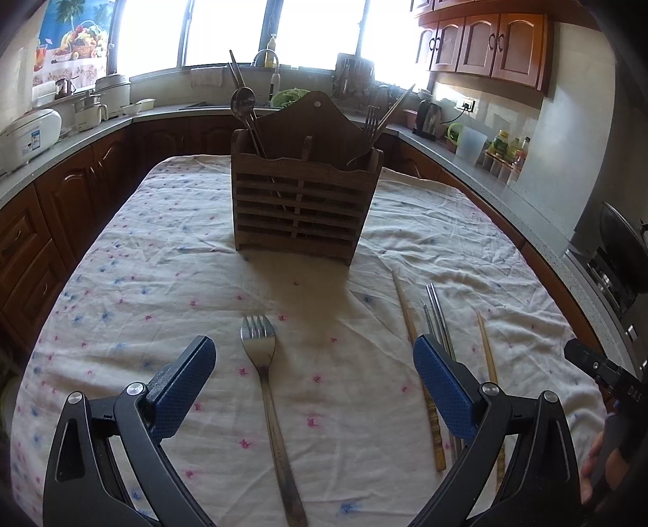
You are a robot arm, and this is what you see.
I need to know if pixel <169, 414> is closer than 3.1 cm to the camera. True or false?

false

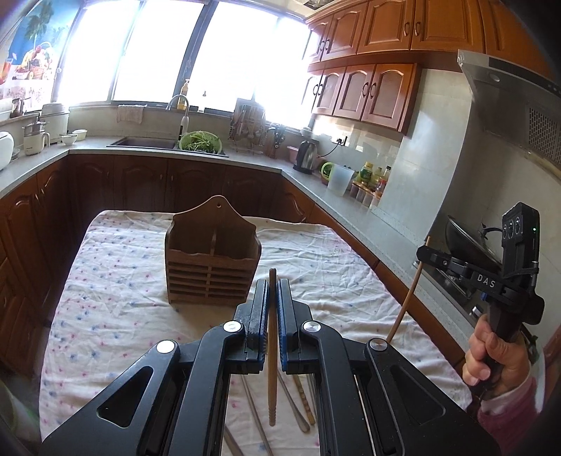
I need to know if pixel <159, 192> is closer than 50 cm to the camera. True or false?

false

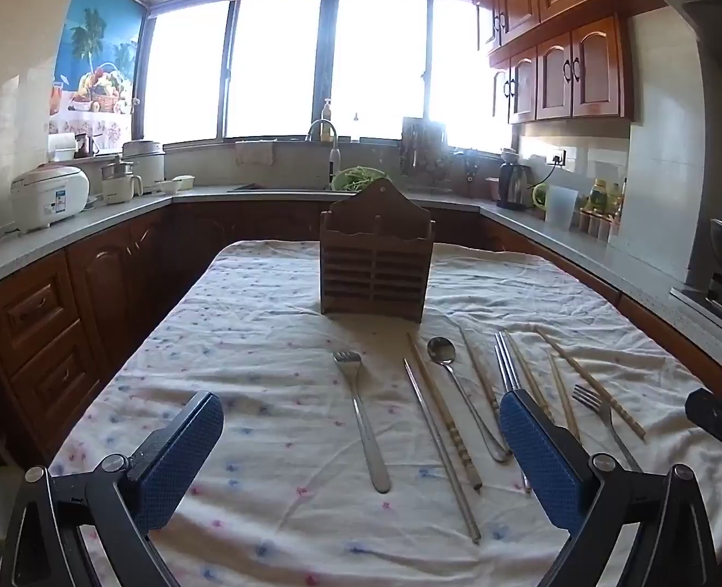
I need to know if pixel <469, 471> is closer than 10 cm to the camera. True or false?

false

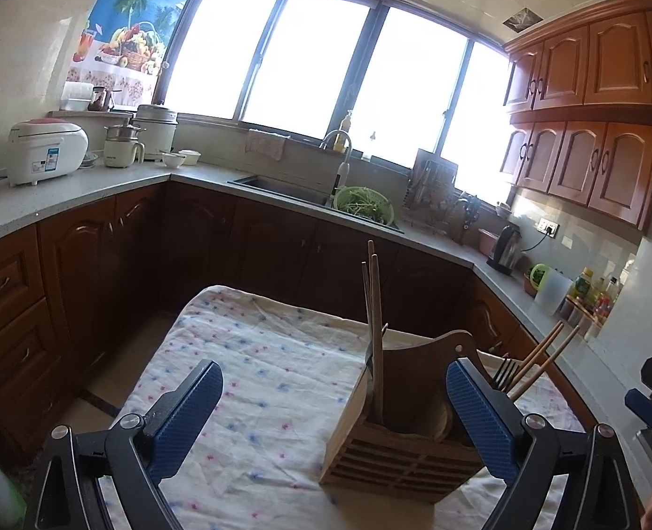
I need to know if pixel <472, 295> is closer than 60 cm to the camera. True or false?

false

